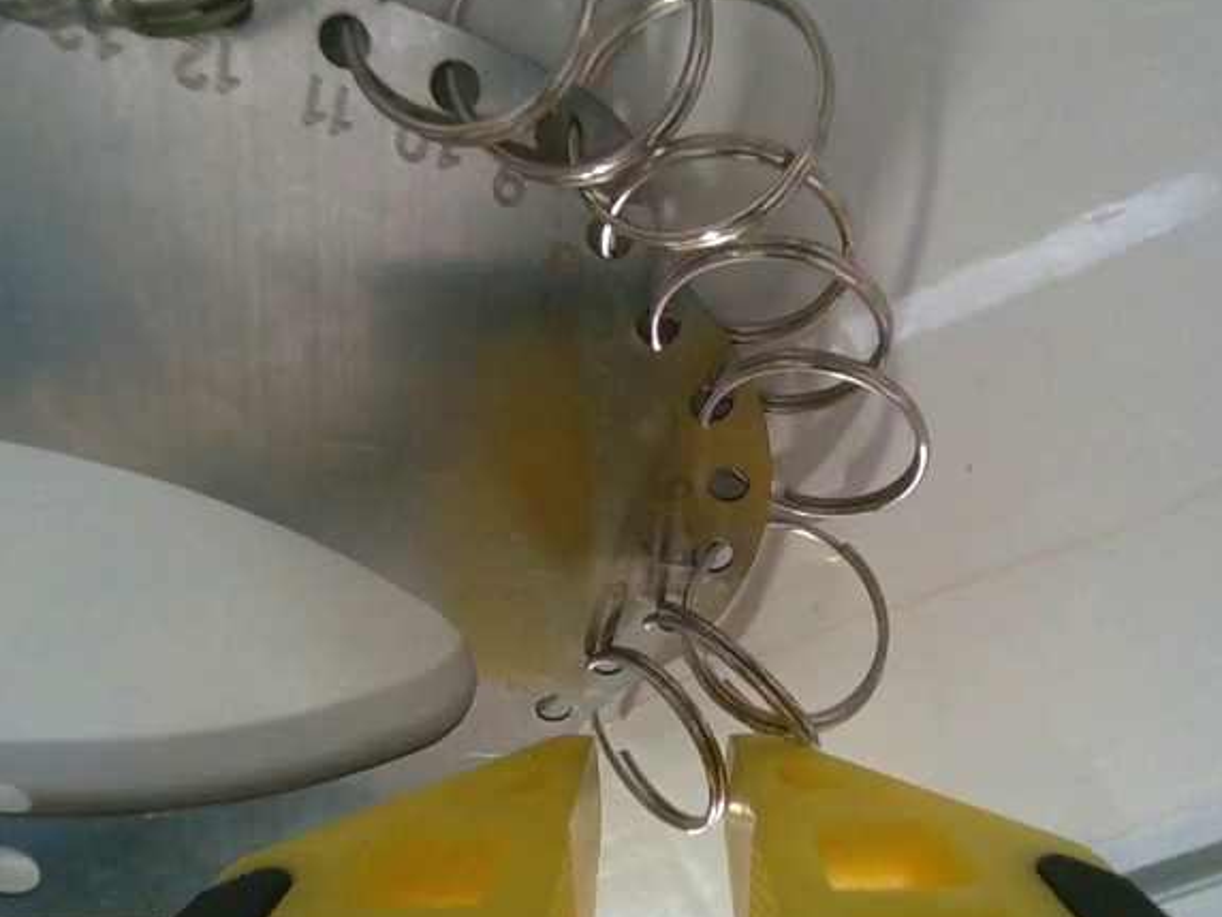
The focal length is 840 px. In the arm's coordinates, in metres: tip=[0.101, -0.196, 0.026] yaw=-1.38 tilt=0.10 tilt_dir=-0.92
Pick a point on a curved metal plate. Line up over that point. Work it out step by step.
Curved metal plate: at (285, 358)
Going straight down, the gripper lands at: (653, 704)
Gap right in the image ≈ -0.036 m
Gap up in the image ≈ 0.046 m
Image right, in the arm's axes = (cos(yaw), sin(yaw)) = (cos(-1.38), sin(-1.38)) = (0.190, -0.982)
Image up, in the arm's axes = (-sin(yaw), cos(yaw)) = (0.982, 0.190)
Move = gap right × image right + gap up × image up = -0.036 × (0.190, -0.982) + 0.046 × (0.982, 0.190) = (0.038, 0.044) m
New position = tip + move = (0.101, -0.196) + (0.038, 0.044) = (0.139, -0.152) m
Distance to move = √(0.038² + 0.044²) = 0.058 m
Lined up before the move (within 0.02 m)? 0.058 ≥ 0.02, so no
